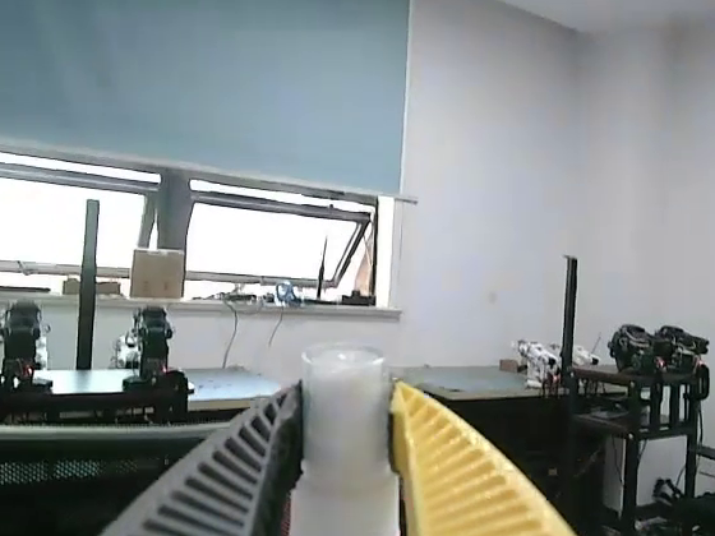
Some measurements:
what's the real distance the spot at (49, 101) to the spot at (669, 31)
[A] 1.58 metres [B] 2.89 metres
B
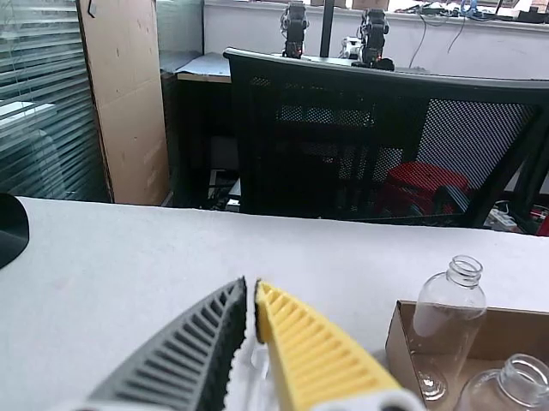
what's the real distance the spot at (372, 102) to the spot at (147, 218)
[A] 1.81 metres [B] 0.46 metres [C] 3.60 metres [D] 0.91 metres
B
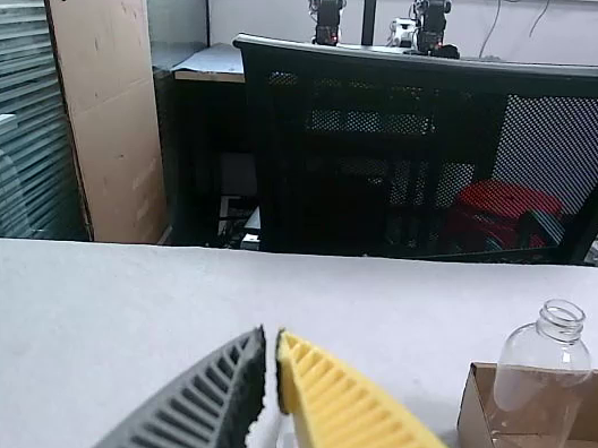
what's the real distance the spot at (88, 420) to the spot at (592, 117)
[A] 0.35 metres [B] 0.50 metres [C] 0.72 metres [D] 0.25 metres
C
